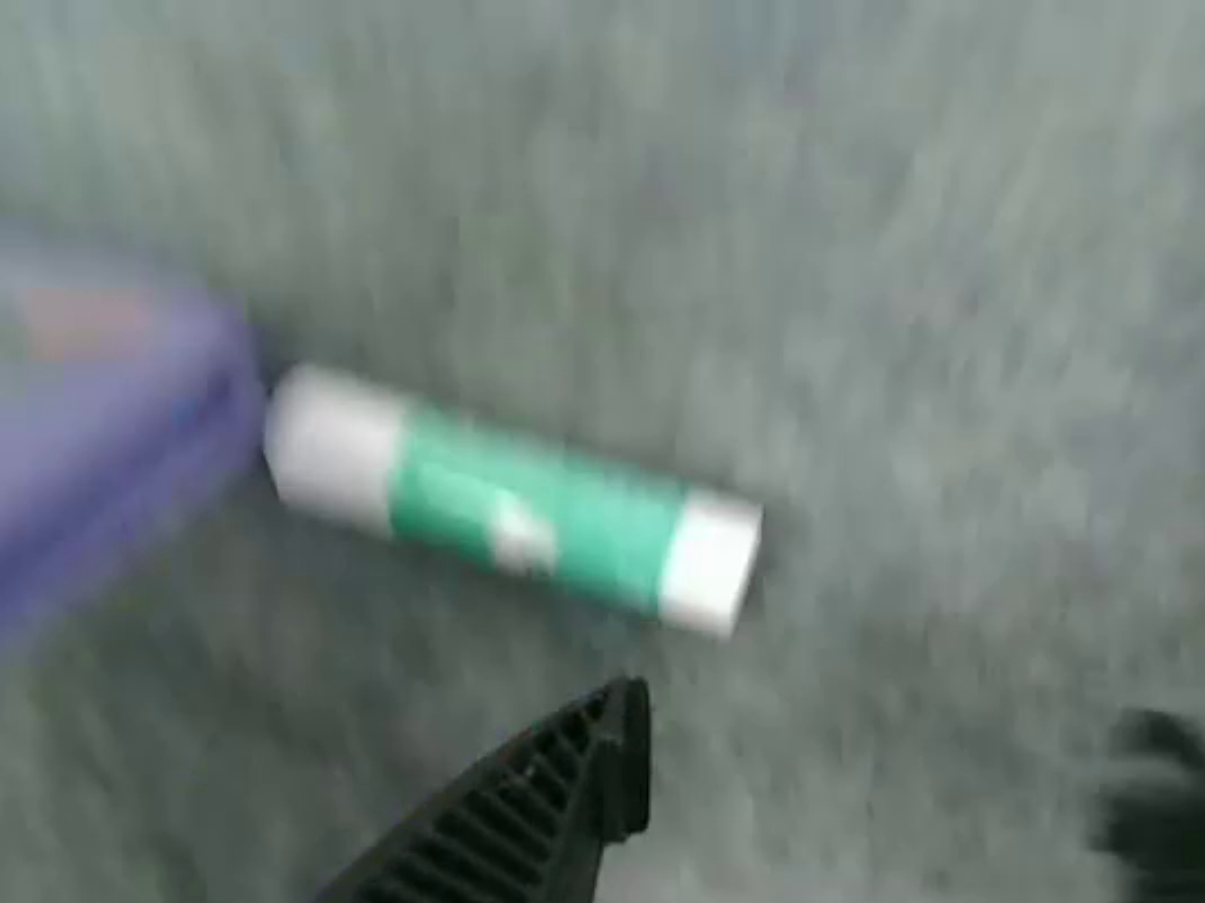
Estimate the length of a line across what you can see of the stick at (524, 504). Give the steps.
True size ≈ 8.7 cm
Edge pixels: (265, 424), (751, 575)
Size in pixels = sqrt((751 - 265)^2 + (575 - 424)^2) = 509 px
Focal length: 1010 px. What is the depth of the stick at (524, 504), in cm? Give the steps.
Distance from the camera = focal length * true size / size in pixels = 1010 * 8.7 / 509 = 17.3 cm
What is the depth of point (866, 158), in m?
0.194
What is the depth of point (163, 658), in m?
0.179
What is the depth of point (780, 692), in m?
0.178
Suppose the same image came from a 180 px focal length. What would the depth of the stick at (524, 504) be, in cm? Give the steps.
Distance from the camera = focal length * true size / size in pixels = 180 * 8.7 / 509 = 3.1 cm
